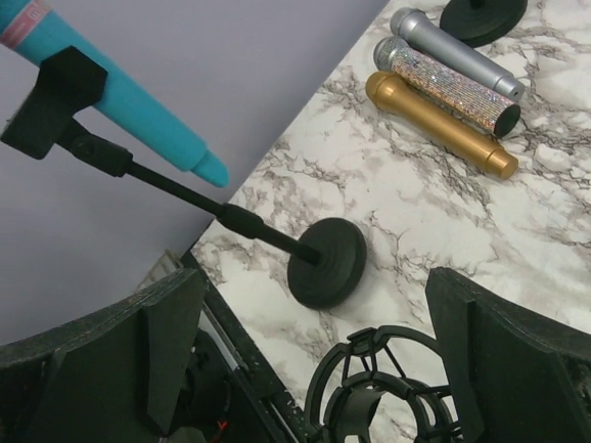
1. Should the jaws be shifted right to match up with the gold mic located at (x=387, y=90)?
Yep.
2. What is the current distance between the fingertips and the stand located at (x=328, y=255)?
Around 30.3 centimeters.
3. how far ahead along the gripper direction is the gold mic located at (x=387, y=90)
Around 37.3 centimeters.
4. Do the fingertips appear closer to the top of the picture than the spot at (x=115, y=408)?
Yep.
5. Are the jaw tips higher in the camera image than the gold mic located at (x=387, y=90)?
Nope.
